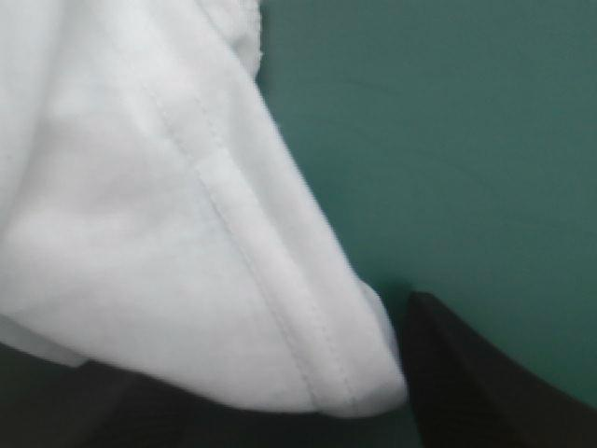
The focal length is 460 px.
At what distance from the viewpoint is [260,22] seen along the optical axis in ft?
0.386

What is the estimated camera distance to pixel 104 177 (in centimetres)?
9.8

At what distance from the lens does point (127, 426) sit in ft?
0.246

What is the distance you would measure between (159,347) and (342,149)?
65 mm

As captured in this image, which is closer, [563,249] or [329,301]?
[329,301]

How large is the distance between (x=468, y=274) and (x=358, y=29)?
7.1 centimetres

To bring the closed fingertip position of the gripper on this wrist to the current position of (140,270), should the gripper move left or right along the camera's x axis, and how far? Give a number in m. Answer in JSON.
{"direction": "left", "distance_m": 0.034}

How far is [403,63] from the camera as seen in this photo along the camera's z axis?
0.122 meters

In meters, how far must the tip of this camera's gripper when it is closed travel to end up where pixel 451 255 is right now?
0.043

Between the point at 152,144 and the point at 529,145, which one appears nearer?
the point at 152,144

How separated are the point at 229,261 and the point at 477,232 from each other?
0.067 metres

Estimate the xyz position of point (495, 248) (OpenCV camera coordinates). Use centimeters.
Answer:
(5.3, 1.2, 12.4)

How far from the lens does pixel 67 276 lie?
93mm

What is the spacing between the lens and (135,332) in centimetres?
9.2

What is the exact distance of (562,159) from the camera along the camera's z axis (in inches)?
4.89

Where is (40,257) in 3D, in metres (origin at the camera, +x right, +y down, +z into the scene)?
(-0.051, 0.011, 0.093)

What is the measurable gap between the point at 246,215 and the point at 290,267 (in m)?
0.015

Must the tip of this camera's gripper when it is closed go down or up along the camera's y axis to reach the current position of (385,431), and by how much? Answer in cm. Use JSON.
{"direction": "down", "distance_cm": 2.9}

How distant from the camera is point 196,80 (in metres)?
0.104

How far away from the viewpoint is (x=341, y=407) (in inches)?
3.98

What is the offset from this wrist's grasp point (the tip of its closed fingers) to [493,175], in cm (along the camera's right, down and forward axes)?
(5.1, -3.9, 0.1)

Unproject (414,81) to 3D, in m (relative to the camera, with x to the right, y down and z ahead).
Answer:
(0.031, -0.032, 0.122)
